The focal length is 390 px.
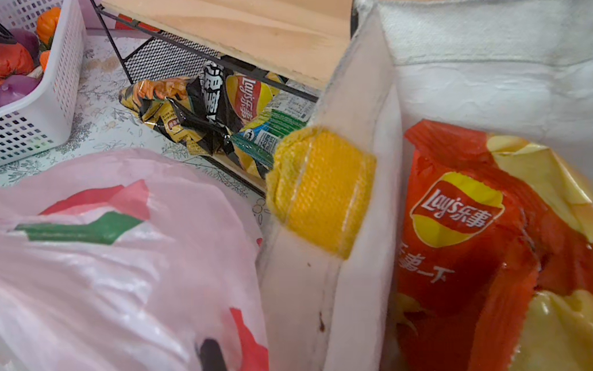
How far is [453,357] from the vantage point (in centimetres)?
22.6

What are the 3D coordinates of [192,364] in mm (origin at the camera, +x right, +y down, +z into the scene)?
(-23, 36, 83)

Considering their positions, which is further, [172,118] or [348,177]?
[172,118]

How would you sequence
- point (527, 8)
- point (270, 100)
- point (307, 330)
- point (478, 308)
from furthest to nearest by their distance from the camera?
point (270, 100), point (478, 308), point (527, 8), point (307, 330)

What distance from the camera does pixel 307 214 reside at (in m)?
0.127

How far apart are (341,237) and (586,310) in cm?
8.5

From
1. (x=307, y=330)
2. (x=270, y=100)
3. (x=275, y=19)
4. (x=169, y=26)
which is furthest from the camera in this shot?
(x=270, y=100)

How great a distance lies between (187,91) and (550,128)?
259 mm

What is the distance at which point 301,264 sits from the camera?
4.87 inches

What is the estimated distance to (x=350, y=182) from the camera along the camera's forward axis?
139 mm

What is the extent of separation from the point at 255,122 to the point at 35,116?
10.81 inches

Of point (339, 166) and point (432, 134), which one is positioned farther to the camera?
point (432, 134)

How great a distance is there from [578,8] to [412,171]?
0.238ft

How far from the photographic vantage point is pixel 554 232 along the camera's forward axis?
18.0 centimetres

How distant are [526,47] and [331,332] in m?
0.121

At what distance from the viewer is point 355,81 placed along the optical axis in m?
0.158

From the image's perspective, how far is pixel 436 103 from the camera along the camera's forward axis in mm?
186

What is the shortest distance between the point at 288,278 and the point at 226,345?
0.031 m

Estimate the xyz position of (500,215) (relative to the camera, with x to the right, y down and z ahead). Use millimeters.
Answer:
(82, 11, 193)

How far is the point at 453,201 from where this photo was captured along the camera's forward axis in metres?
0.187

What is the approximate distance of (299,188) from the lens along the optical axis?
0.421 ft

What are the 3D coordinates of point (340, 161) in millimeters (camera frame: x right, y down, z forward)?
(13, -8, 138)

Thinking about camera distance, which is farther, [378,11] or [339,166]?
[378,11]
